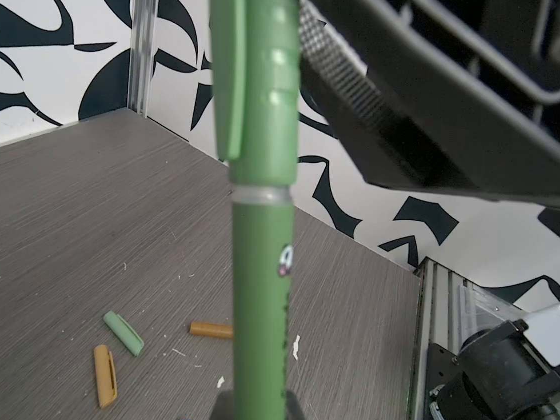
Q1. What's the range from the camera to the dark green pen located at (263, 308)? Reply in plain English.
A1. Approximately 6.1 cm.

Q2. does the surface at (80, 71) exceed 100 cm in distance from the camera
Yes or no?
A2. No

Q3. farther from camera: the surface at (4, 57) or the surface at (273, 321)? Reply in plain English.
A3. The surface at (4, 57) sits farther back.

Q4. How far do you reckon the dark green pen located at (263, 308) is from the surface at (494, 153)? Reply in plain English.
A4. My estimate is 5.5 cm.

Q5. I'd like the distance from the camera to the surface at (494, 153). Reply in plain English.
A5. Maybe 7.2 cm.

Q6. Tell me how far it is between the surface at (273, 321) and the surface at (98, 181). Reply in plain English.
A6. ~56.7 cm

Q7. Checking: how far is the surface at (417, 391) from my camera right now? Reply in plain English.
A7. 44.3 cm.

